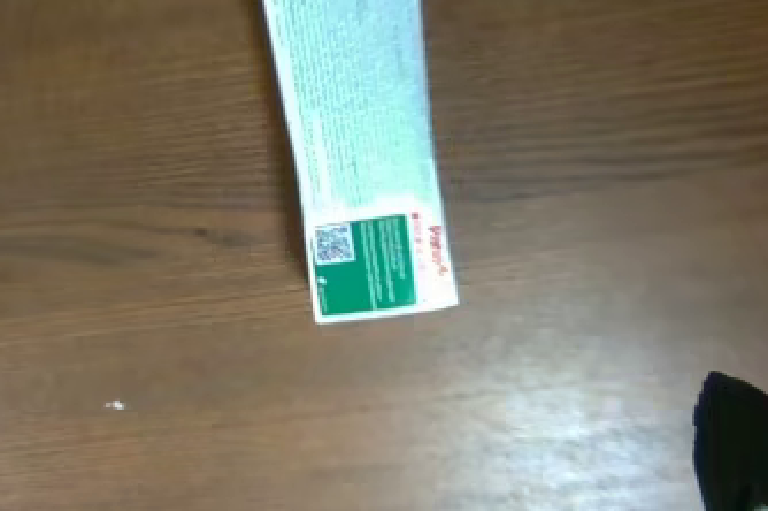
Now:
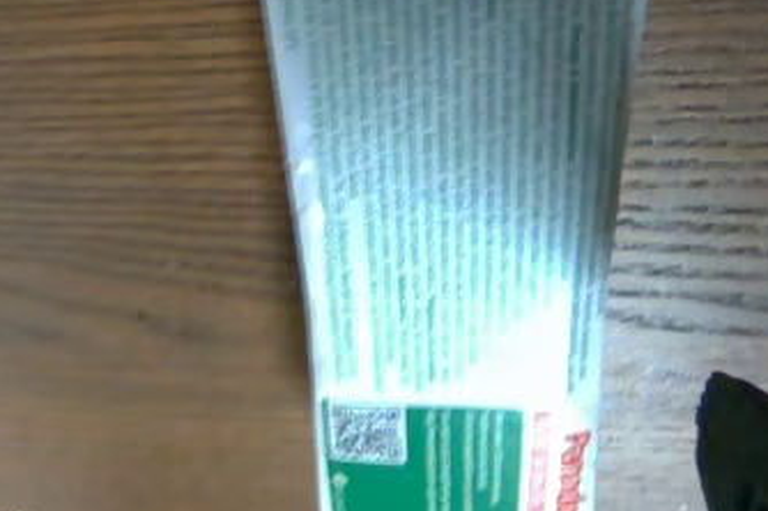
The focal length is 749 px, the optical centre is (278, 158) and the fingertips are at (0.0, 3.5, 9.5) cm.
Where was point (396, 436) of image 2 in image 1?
[347, 242]
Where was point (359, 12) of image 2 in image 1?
[308, 28]
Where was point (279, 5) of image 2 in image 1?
[275, 30]
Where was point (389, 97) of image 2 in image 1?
[324, 63]
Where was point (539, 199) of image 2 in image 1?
[392, 101]
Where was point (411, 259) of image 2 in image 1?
[342, 137]
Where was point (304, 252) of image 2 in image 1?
[294, 146]
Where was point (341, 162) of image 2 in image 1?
[306, 94]
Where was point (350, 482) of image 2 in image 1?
[328, 282]
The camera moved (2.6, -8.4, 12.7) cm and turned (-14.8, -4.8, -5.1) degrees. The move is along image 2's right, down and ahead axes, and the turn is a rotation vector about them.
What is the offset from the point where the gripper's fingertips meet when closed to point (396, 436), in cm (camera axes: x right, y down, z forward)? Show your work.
In image 1: (347, 242)
Lens distortion: small
Corrected for the turn = (347, 242) rotated by (14.8, 4.8, 5.1) degrees = (412, 56)
Parallax in y = 56 - 436 = -380 px
Pixels from centre = 56 - 158 = -102 px
Depth = (focal length * move down - pixels from centre * move ahead) / parallax = (749 * (-8.4) - (-102) * 12.7) / (-380) = (-6291.6 - (-1295.4)) / (-380) = -4996.2 / (-380) = 13.1 cm
Right of the camera = (x - centre x) * depth / focal length = (396 - 278) * 13.1 / 749 = 2.1 cm
Down from the camera = (y - centre y) * depth / focal length = (436 - 158) * 13.1 / 749 = 4.9 cm
From the fingertips = (right, down, depth) - fingertips = (2.1, 4.9, 13.1) - (0.0, 3.5, 9.5) = (2.1, 1.4, 3.6) cm
Would the fingertips close on that exact spot? no
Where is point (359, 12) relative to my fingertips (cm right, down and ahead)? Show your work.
In image 1: (308, 28)
Lens distortion: small
Corrected for the turn = (308, 28) rotated by (14.8, 4.8, 5.1) degrees = (398, -181)
Parallax in y = -181 - 12 = -193 px
Pixels from centre = -181 - 158 = -339 px
Depth = (focal length * move down - pixels from centre * move ahead) / parallax = (749 * (-8.4) - (-339) * 12.7) / (-193) = (-6291.6 - (-4305.3)) / (-193) = -1986.3 / (-193) = 10.3 cm
Right of the camera = (x - centre x) * depth / focal length = (359 - 278) * 10.3 / 749 = 1.1 cm
Down from the camera = (y - centre y) * depth / focal length = (12 - 158) * 10.3 / 749 = -2.0 cm
From the fingertips = (right, down, depth) - fingertips = (1.1, -2.0, 10.3) - (0.0, 3.5, 9.5) = (1.1, -5.5, 0.8) cm
Would the fingertips close on that exact spot? no
